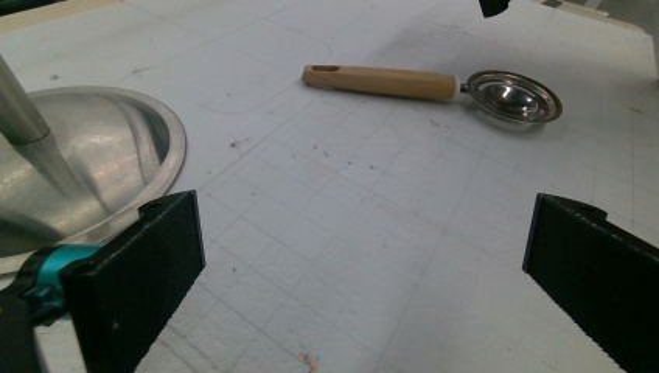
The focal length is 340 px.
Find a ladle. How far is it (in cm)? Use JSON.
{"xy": [513, 97], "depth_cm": 28.4}
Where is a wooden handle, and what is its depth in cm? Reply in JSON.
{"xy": [392, 81], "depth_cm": 26.8}
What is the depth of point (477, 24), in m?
0.43
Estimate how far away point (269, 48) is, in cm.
31.7
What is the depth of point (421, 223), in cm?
19.2
